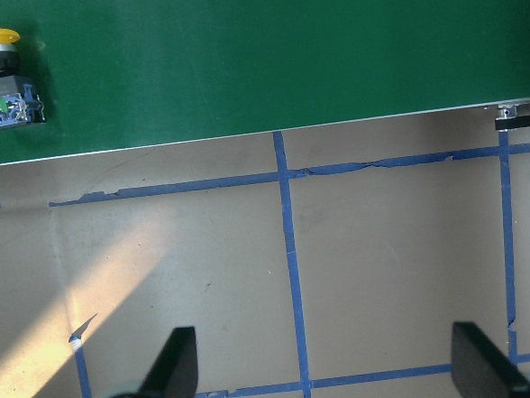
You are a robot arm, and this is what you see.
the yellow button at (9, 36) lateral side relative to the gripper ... left
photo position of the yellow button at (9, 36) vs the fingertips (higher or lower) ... higher
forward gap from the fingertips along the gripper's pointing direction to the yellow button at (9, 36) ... 20.7 centimetres
